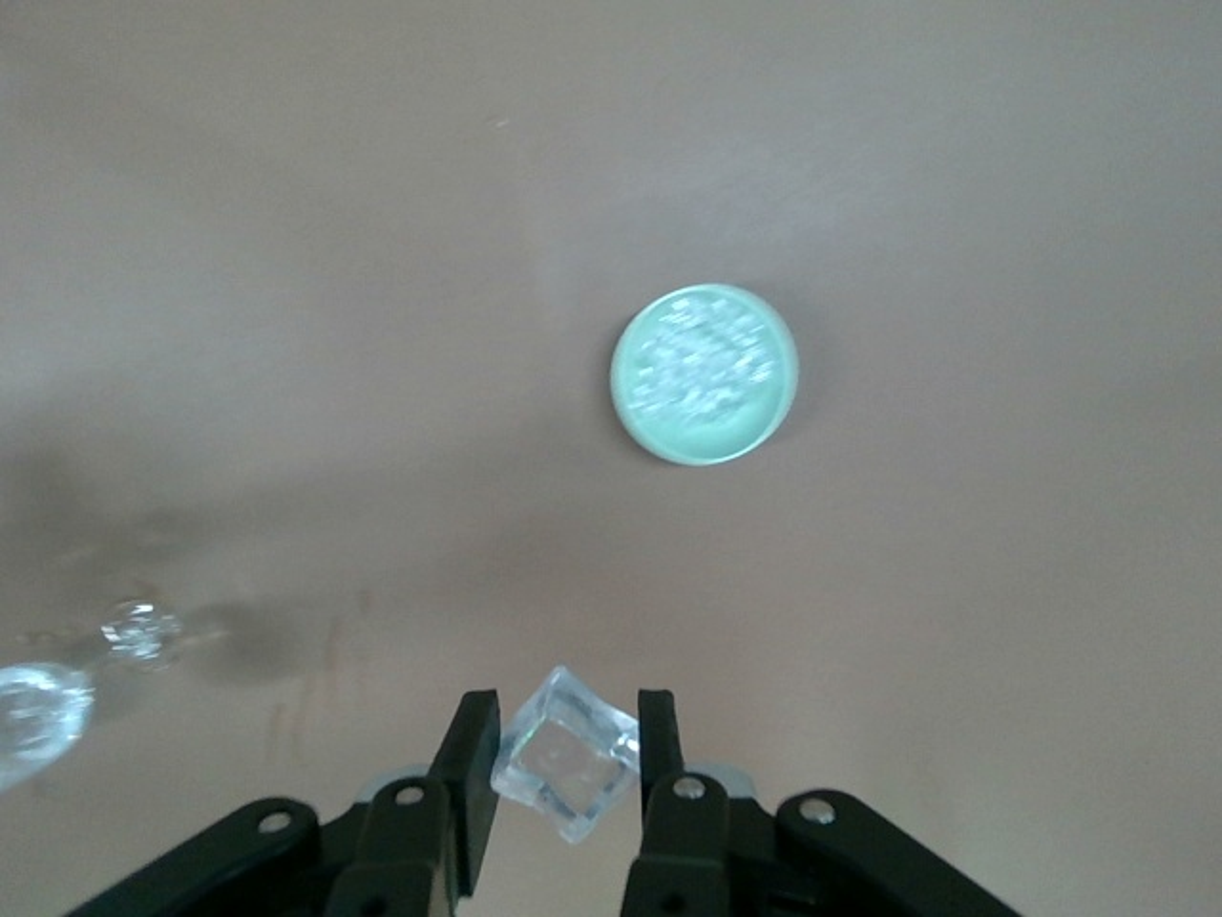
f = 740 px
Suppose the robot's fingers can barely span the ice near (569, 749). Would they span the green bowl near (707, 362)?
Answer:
No.
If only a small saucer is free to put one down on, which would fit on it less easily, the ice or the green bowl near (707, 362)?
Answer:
The green bowl.
